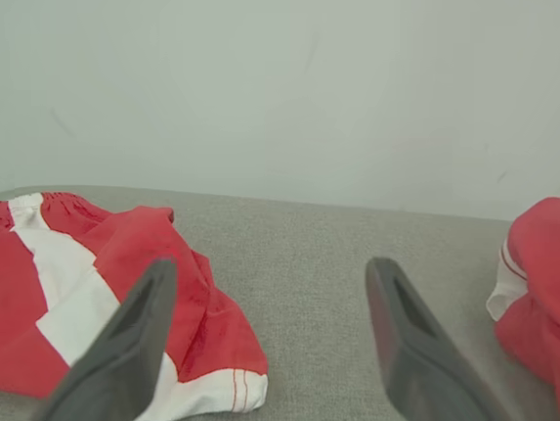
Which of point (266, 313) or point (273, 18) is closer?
point (266, 313)

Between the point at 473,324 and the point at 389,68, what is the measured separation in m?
0.359

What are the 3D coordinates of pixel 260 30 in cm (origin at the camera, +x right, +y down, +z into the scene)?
(-2.2, -20.5, 54.9)

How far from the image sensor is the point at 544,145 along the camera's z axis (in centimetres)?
59.7

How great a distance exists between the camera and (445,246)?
0.389 metres

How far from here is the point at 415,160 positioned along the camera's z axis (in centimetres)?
60.6

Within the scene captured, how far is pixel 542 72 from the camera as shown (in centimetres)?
56.2

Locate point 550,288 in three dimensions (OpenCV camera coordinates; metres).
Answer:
(0.133, 0.038, 0.234)

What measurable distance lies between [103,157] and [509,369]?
52.5cm

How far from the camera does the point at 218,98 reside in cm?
58.1

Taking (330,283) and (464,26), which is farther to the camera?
(464,26)

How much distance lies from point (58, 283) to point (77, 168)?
390 mm

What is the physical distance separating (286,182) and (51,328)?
0.428 metres

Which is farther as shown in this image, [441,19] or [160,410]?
[441,19]

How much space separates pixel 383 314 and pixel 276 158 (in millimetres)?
523

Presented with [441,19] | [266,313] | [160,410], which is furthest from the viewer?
[441,19]

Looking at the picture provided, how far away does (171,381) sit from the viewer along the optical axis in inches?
8.95

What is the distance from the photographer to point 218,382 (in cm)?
22.2

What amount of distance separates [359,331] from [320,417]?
66mm

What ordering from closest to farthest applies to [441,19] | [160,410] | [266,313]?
[160,410] → [266,313] → [441,19]

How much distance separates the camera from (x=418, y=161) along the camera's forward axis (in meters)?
0.607

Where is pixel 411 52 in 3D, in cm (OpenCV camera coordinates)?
(15.2, -18.1, 55.6)

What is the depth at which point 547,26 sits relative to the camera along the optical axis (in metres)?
0.543
